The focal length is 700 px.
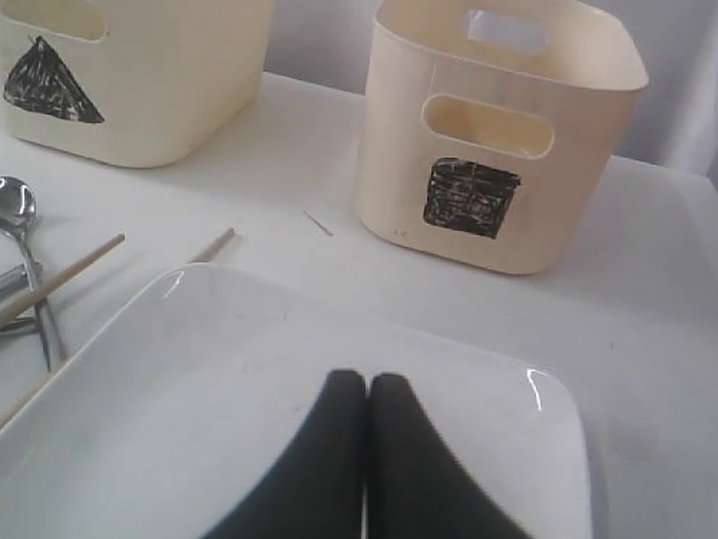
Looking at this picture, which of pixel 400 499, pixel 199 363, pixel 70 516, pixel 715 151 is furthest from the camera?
pixel 715 151

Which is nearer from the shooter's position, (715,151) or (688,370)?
(688,370)

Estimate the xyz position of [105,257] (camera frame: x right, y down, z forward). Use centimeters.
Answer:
(-15.4, -0.8, 43.4)

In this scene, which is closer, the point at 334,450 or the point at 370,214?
the point at 334,450

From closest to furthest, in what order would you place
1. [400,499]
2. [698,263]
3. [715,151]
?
[400,499], [698,263], [715,151]

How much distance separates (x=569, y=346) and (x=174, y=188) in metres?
0.295

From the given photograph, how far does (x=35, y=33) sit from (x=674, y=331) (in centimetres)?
46.1

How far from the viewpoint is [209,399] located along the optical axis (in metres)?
0.346

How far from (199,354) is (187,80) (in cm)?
22.9

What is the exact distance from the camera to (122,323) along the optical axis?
35.6cm

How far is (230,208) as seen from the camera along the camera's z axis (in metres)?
0.503

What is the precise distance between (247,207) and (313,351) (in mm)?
165

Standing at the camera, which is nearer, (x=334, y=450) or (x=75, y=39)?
(x=334, y=450)

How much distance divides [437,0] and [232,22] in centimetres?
17.9

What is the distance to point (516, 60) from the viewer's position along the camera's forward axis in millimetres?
620

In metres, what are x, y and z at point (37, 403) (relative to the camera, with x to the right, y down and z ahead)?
(-0.136, 0.057, 0.308)

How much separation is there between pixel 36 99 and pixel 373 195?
24.7cm

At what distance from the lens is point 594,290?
48.8 centimetres

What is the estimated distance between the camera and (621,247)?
1.785 feet

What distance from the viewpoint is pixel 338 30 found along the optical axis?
29.83 inches

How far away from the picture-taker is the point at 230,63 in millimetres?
564

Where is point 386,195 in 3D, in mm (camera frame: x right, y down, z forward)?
(18, -50, 471)

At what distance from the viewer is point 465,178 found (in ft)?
1.439
